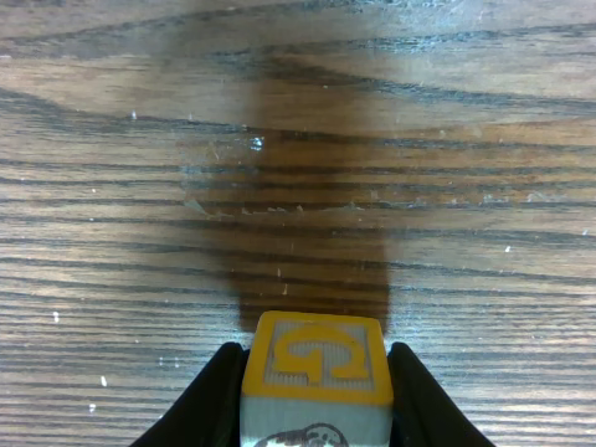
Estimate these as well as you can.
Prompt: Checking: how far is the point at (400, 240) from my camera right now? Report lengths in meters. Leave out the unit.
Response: 0.096

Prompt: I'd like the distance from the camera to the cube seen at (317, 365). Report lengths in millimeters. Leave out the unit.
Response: 82

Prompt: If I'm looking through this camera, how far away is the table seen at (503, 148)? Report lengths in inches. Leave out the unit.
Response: 3.4

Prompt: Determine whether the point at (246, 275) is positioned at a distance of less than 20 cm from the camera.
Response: yes

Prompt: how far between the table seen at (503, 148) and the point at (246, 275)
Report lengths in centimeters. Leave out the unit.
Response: 6.6

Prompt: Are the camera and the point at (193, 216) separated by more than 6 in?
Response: no

